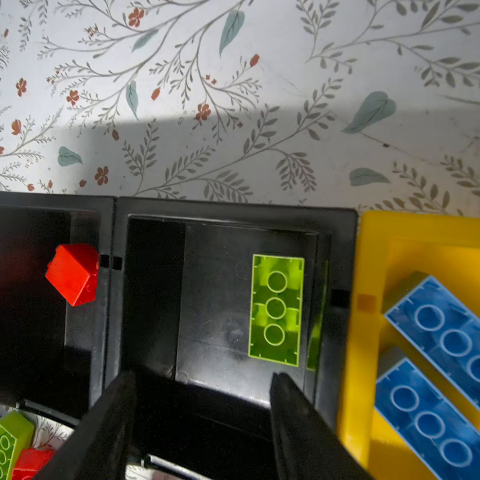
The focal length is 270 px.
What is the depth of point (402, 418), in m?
0.15
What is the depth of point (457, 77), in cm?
16.0
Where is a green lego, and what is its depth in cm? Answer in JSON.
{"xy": [277, 272], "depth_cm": 17.3}
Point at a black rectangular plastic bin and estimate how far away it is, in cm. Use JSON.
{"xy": [165, 322], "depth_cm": 19.7}
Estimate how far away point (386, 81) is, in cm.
17.3
